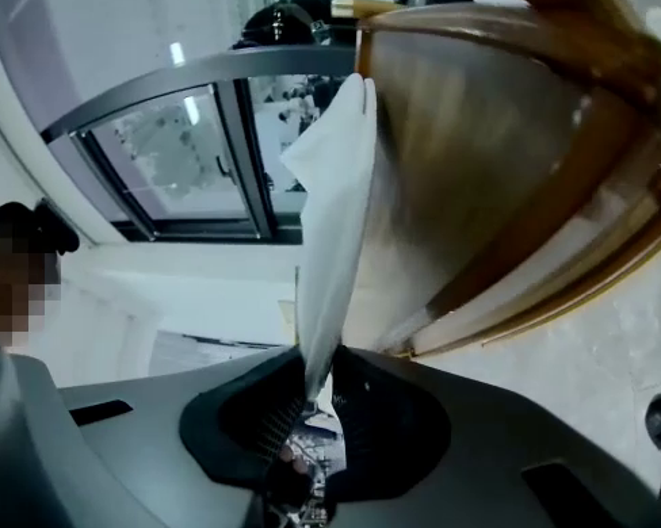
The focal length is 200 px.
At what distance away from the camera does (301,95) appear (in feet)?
1.929

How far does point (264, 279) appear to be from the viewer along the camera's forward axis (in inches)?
43.39

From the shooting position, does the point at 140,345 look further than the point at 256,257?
Yes

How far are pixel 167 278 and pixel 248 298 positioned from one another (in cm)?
54.3

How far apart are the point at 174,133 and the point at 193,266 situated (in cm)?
76.2

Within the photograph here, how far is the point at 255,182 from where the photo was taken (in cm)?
85.1

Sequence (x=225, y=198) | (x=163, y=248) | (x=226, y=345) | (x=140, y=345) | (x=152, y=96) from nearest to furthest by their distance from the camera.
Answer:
(x=152, y=96), (x=225, y=198), (x=163, y=248), (x=140, y=345), (x=226, y=345)

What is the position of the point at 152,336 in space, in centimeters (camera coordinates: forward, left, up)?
(190.9, 211.7, -91.5)

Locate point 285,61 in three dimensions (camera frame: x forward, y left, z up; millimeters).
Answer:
(430, 126, 592)

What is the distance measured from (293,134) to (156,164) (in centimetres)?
68.7

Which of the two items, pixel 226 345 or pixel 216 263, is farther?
pixel 226 345

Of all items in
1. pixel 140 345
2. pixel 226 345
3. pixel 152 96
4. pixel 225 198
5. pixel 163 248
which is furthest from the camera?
pixel 226 345

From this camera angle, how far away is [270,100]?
595mm

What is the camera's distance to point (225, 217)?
1.157 metres

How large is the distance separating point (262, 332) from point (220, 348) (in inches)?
108.52

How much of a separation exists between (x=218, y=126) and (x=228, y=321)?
5.985ft

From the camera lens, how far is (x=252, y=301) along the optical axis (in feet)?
4.483

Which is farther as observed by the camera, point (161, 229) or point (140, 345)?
point (140, 345)

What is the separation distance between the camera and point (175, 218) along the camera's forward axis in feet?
3.830

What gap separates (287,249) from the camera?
1201 mm

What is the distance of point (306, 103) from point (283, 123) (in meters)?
0.125

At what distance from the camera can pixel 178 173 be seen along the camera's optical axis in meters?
0.791

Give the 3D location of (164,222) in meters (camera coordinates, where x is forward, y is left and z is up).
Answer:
(1.152, 1.151, 0.273)
